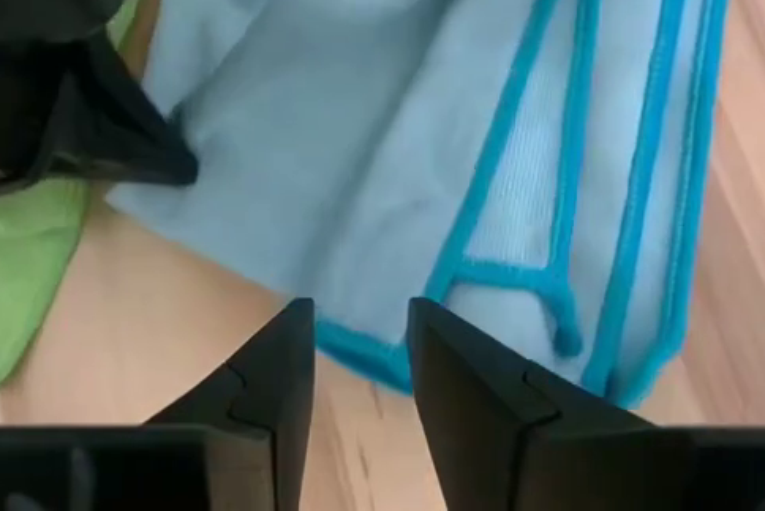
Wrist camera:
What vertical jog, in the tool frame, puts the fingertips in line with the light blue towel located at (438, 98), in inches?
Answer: Up by 1.4 in.
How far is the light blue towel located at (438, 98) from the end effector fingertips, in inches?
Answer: 3.7 in.
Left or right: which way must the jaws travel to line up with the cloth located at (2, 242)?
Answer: Left.
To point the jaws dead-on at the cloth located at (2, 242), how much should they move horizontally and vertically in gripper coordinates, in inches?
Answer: Left by 5.8 in / down by 1.1 in.
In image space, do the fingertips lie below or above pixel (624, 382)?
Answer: Above.
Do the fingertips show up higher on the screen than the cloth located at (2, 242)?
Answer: No.
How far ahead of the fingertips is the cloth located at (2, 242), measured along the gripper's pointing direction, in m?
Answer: 0.109 m.
